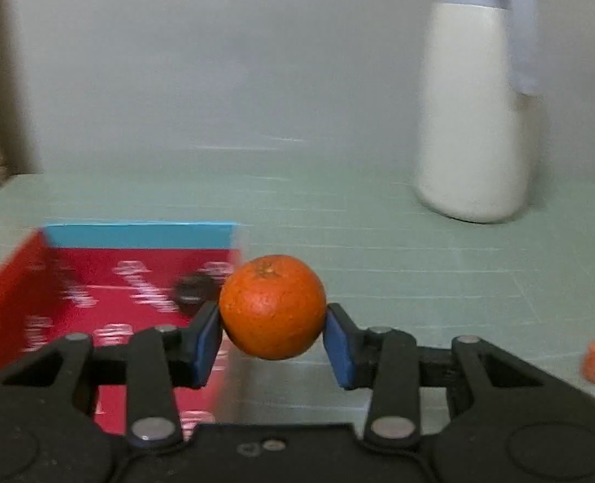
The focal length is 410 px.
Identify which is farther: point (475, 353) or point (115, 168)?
point (115, 168)

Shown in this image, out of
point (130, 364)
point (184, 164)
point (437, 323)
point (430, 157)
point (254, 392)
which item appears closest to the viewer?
point (130, 364)

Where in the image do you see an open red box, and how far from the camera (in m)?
[12,310], 0.231 m

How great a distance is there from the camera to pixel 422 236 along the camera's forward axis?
366mm

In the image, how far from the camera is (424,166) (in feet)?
1.31

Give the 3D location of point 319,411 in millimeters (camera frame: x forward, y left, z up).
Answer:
(212, -13, -95)

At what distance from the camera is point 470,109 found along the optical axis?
329 millimetres

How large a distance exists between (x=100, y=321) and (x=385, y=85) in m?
0.41

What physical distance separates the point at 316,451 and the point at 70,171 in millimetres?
622

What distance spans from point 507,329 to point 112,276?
0.972 ft

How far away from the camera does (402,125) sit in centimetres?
49.2

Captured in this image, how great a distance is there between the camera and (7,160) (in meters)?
0.56

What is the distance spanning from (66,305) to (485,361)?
29.5 centimetres

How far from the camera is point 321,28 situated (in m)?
0.44

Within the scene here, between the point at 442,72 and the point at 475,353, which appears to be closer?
the point at 475,353

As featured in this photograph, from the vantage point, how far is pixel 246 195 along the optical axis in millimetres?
456

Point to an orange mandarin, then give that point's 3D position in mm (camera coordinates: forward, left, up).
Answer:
[272, 307], at (125, 8, -20)

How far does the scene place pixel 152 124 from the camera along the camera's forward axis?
1.734ft

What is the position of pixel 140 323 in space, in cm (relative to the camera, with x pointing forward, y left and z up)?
(26.5, 10.9, -5.9)
